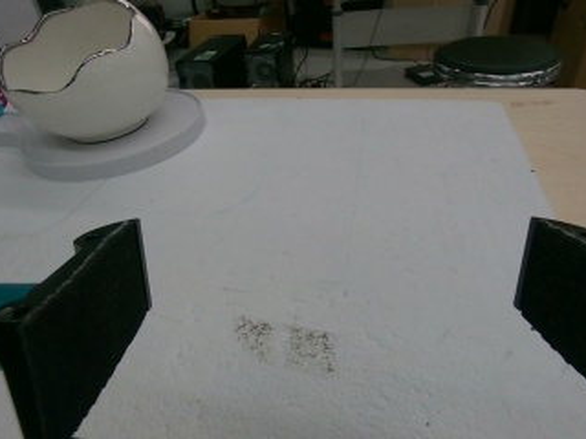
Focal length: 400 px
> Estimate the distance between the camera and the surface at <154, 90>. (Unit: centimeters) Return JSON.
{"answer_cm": 33.9}
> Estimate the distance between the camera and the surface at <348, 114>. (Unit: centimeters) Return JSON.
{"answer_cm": 37.9}
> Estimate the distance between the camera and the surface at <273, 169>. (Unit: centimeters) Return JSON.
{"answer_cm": 31.1}
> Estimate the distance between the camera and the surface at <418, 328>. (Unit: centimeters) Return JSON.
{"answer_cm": 18.9}
